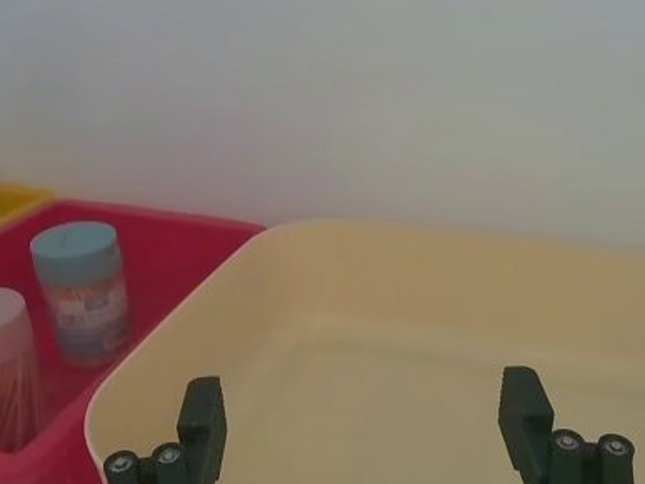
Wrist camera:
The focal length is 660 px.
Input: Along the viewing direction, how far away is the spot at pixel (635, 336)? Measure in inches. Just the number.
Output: 14.8
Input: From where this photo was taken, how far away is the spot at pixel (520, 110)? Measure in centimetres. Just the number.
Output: 38.9
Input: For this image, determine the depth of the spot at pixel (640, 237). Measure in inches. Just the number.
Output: 15.5
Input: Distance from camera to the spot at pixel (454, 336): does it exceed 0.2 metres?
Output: yes
